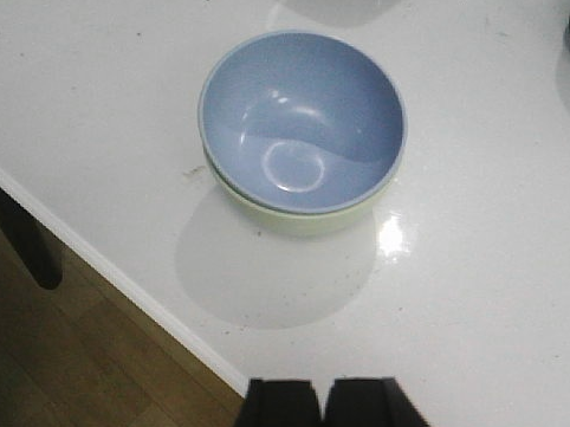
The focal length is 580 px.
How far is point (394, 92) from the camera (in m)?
0.390
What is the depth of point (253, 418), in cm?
9.8
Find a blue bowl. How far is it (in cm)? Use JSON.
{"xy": [300, 116], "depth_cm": 43.1}
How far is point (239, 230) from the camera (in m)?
0.419
